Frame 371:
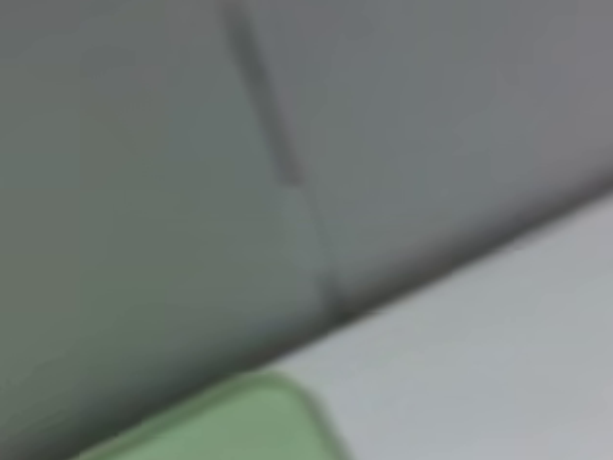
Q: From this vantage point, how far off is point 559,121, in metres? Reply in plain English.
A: 0.595 m.
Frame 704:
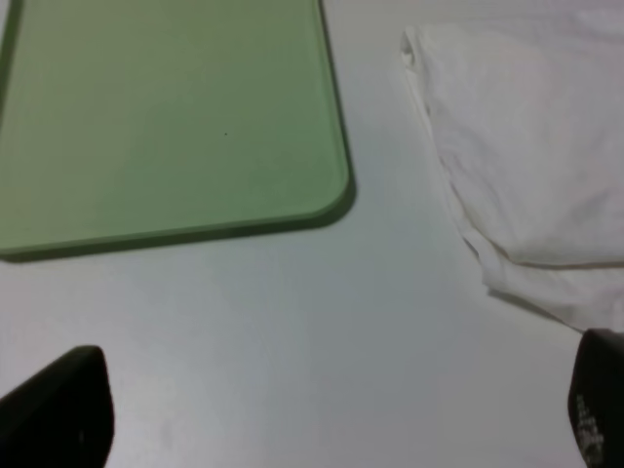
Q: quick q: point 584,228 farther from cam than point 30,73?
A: nope
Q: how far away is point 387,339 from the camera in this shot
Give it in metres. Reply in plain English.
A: Approximately 0.266 m.
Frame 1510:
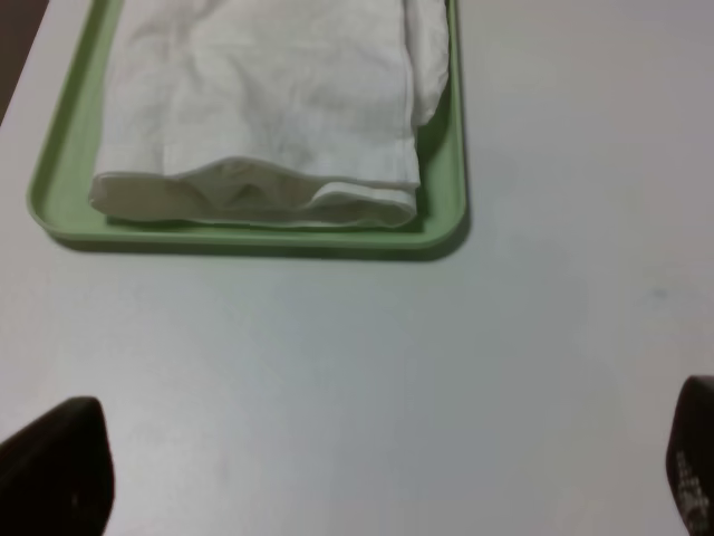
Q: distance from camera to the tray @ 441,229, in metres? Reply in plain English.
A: I'd estimate 0.335 m.
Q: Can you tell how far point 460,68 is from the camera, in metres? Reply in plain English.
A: 0.399 m, roughly.
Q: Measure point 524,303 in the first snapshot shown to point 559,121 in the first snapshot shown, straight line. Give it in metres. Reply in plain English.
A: It comes to 0.094 m.
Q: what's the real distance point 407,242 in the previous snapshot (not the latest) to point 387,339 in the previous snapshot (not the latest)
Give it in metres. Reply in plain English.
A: approx 0.051 m
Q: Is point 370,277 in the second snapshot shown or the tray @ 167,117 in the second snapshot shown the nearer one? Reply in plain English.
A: Point 370,277 in the second snapshot shown is closer.
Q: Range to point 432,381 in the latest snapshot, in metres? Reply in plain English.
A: Point 432,381 in the latest snapshot sits about 0.298 m away.
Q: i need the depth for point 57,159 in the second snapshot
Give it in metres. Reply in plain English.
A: I'd estimate 0.323 m.
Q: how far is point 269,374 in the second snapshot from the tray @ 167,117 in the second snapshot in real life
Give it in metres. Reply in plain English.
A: Approximately 0.158 m.
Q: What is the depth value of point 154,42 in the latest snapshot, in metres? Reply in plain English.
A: 0.355 m, roughly.
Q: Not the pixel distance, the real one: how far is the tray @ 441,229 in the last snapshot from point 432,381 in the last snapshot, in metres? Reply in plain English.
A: Around 0.078 m.
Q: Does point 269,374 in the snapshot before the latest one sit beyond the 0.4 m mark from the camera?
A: nope
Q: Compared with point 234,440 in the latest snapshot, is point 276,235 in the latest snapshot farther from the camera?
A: yep
